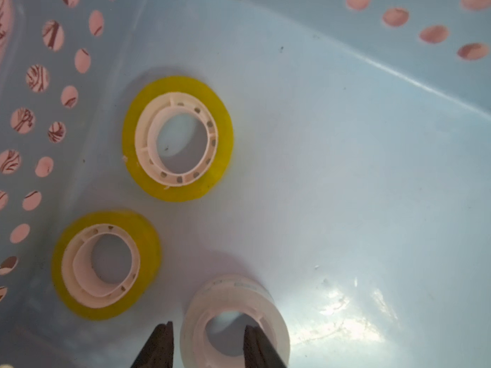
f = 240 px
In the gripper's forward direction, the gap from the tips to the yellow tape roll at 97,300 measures 18 mm.
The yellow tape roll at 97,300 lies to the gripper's left.
